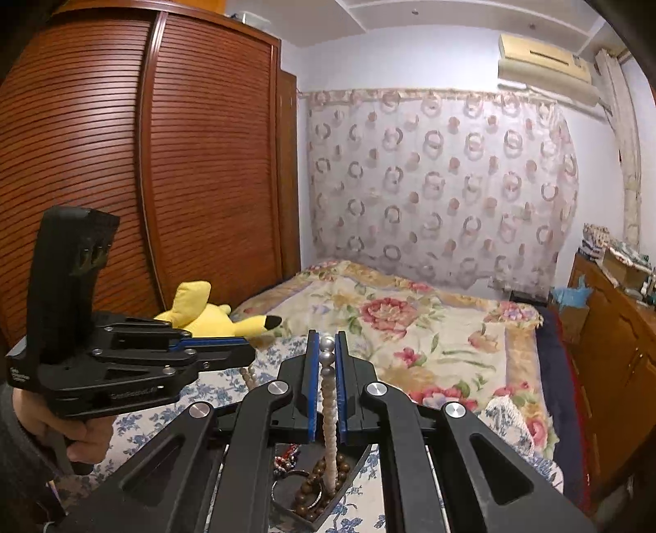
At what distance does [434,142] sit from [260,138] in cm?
128.5

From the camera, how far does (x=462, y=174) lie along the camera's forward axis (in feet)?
5.163

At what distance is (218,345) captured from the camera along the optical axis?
0.156 metres

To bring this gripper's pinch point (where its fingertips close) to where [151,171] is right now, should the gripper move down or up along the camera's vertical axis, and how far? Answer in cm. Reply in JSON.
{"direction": "up", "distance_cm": 40.1}

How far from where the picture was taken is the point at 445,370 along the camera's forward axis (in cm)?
74.9

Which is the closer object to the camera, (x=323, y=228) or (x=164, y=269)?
(x=164, y=269)

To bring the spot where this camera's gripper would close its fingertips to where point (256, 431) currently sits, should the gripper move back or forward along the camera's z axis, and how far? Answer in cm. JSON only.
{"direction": "back", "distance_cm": 7.0}

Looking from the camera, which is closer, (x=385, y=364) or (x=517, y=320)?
(x=385, y=364)

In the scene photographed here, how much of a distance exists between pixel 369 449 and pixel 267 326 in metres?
0.602

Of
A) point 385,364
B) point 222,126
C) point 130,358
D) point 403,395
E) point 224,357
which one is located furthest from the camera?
point 222,126

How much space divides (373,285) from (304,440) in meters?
1.311

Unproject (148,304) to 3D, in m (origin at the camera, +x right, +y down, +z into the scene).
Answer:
(-0.686, 0.107, 0.794)

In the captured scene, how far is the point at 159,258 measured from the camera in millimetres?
774

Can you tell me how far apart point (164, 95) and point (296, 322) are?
104.1 centimetres

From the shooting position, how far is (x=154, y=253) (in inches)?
29.69

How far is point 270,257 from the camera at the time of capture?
1.361m

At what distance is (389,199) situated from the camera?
6.305 feet

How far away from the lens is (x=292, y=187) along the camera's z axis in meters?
2.080

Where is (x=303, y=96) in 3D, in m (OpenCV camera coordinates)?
(-0.217, -1.669, 1.915)

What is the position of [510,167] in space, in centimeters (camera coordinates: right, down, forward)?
(133.0, -78.7, 134.6)

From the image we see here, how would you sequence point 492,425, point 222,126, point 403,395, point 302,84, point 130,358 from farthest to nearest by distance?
point 302,84 > point 222,126 > point 492,425 > point 130,358 > point 403,395

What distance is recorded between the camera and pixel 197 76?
670 millimetres

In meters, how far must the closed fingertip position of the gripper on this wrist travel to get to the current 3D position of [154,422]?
0.375

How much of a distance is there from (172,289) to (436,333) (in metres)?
1.067

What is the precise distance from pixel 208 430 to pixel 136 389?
62 mm

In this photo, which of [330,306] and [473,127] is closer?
[330,306]

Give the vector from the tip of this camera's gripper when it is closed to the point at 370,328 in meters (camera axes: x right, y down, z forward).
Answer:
(0.175, 0.174, 0.871)
